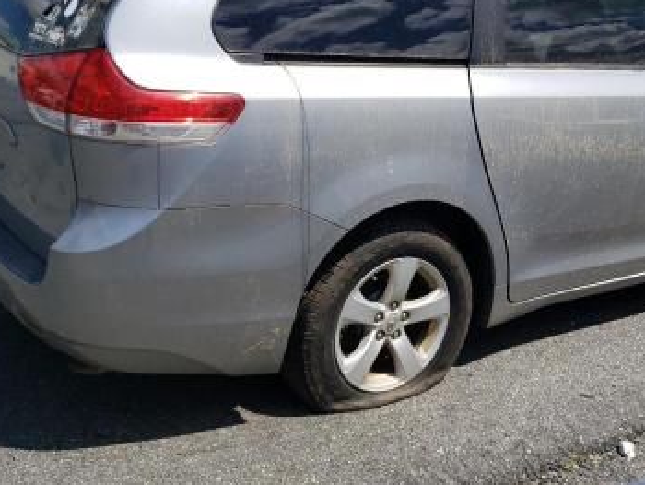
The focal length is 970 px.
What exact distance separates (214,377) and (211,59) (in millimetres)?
1339

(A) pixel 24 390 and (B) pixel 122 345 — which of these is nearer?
(B) pixel 122 345

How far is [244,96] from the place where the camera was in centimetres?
287

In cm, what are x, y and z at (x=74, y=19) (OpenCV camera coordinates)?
(-75, -68, 299)

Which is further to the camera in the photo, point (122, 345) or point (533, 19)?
point (533, 19)

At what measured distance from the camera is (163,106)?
2789 mm

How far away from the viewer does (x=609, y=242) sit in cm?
386

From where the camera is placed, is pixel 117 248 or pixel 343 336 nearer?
pixel 117 248

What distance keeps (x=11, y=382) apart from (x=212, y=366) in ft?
3.00

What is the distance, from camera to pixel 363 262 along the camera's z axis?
10.4 ft

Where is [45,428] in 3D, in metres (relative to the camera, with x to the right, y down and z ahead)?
(-0.89, 0.60, 3.33)

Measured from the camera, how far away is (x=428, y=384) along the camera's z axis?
357 cm

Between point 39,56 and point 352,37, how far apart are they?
0.96 metres

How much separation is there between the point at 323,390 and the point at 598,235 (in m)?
1.30

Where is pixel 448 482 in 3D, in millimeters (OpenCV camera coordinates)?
(395, 744, 3069)

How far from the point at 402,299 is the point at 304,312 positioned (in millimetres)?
378

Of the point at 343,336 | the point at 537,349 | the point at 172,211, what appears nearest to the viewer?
the point at 172,211

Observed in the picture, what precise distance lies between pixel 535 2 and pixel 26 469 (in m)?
2.33

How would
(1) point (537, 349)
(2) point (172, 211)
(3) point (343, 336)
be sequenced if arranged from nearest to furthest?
(2) point (172, 211) < (3) point (343, 336) < (1) point (537, 349)

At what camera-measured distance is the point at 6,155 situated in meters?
3.29

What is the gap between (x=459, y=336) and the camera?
140 inches

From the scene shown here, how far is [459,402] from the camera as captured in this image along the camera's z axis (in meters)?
3.55

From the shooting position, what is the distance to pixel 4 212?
3.38 meters
